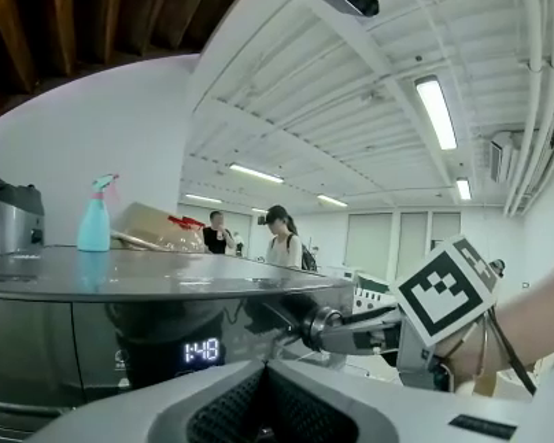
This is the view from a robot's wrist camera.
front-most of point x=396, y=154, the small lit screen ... the small lit screen
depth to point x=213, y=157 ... 14 feet
